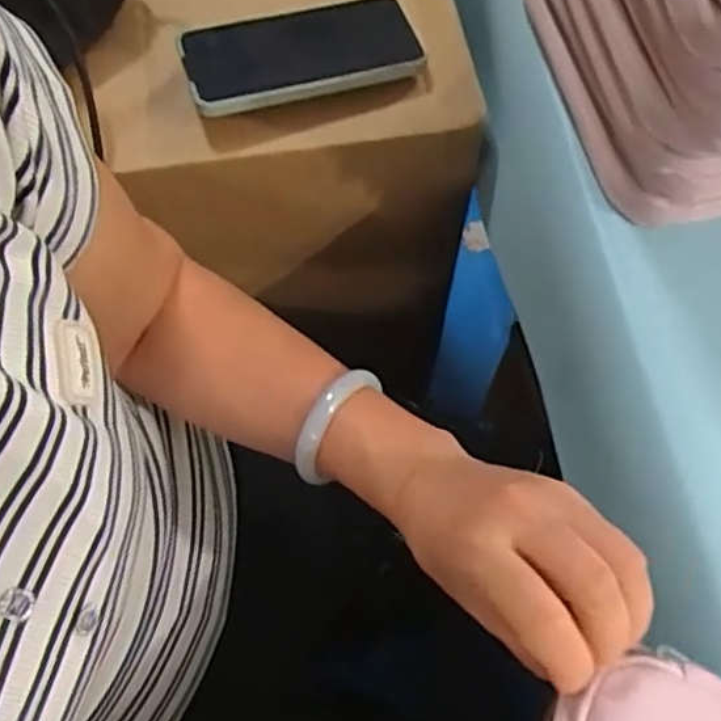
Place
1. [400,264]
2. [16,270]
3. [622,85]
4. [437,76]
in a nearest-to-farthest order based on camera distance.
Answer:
[16,270], [622,85], [437,76], [400,264]

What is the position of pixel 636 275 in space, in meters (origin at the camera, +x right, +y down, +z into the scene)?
(0.156, -0.048, 0.421)

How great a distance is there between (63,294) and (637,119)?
0.977ft

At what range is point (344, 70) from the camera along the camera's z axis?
0.500m

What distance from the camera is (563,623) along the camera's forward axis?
0.264 m

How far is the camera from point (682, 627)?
0.335 m

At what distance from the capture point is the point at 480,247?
1284 millimetres

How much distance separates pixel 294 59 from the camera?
49.8 centimetres

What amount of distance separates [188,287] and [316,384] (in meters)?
0.086

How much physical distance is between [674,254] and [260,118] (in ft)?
0.903

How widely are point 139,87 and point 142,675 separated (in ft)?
1.225

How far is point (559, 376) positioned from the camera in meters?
0.484

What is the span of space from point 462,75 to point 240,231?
0.195 metres

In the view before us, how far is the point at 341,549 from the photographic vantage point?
0.569 metres

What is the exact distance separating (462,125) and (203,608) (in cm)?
35.1

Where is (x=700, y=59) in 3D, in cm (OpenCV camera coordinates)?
(14.3, -12.6, 31.5)

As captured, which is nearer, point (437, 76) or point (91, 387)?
point (91, 387)

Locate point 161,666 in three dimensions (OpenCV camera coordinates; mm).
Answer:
(-109, 168, 406)

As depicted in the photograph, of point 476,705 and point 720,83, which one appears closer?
point 720,83

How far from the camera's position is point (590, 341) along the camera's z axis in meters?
0.452

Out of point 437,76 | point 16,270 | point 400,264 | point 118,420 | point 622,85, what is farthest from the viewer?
point 400,264

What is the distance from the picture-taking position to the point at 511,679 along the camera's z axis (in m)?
0.523

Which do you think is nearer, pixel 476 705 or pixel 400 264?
pixel 476 705
